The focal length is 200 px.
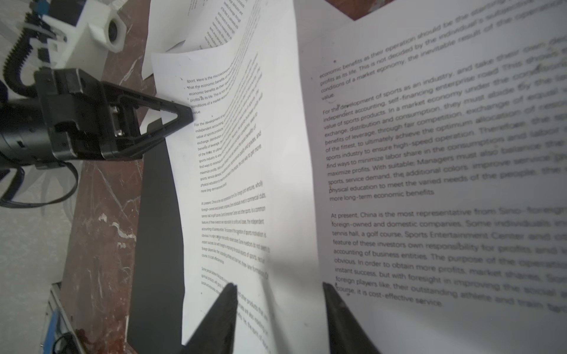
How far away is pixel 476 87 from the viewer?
10.6cm

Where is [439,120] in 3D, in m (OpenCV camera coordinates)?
(0.093, -0.031, 0.113)

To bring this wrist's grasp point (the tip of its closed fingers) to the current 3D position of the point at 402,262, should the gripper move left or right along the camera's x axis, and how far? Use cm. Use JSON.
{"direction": "right", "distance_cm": 7.4}

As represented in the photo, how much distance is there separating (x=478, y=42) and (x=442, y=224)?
0.312 feet

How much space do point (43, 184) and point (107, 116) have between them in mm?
589

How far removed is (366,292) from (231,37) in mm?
260

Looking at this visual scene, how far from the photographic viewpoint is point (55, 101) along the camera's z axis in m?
0.156

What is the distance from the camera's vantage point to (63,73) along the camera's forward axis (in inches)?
6.22

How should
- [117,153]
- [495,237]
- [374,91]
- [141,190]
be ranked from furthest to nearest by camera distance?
[141,190] > [117,153] > [374,91] > [495,237]

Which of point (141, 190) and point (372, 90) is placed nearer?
point (372, 90)

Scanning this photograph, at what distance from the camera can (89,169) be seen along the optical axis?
49.3cm

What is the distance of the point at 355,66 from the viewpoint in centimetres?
14.6

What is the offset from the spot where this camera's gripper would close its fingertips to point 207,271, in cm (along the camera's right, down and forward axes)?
(-6.8, 3.8, 10.8)

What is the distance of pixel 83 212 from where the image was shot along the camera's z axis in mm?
481

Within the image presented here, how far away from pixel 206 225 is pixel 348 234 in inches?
5.79

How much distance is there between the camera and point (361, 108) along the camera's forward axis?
0.138 m

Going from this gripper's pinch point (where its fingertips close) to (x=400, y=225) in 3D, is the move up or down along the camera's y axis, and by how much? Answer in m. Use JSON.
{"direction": "up", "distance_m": 0.024}

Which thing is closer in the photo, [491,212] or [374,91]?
[491,212]

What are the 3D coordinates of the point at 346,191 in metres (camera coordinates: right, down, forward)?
(0.048, 0.009, 0.137)

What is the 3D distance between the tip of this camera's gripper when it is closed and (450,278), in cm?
9.2

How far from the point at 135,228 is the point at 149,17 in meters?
0.367

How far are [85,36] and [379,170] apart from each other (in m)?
0.278

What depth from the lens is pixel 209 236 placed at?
20.7 centimetres

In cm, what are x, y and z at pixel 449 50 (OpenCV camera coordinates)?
(10.0, -6.9, 11.5)

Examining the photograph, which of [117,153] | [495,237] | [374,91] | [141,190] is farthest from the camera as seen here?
[141,190]

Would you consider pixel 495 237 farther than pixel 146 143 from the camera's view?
No

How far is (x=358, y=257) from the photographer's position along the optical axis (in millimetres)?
128
